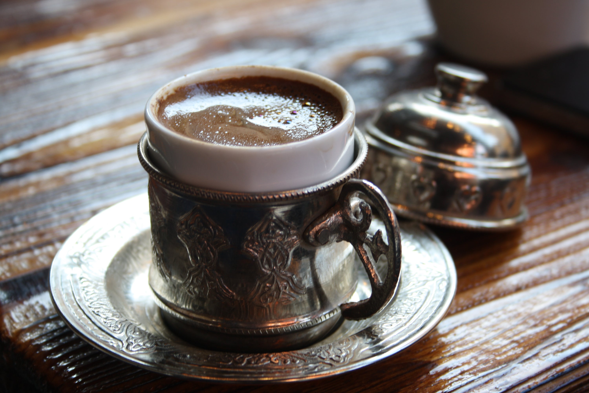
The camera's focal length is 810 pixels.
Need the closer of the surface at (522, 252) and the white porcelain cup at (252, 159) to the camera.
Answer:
The white porcelain cup at (252, 159).
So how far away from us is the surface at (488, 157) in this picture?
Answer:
327 millimetres.
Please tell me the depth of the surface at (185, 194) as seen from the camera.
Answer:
239 millimetres.
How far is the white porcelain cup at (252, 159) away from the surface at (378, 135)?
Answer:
120 millimetres.
